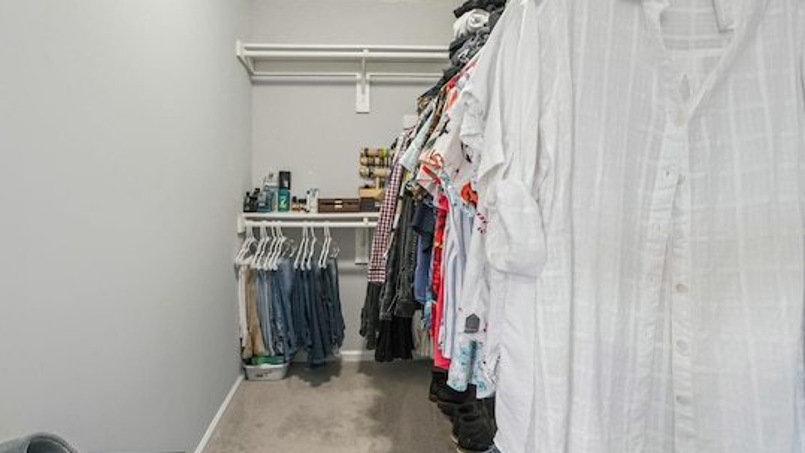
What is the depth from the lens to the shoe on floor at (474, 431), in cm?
204.1
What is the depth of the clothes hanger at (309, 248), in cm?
290.8
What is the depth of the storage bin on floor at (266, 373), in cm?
272.3
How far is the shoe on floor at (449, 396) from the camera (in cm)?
233.4
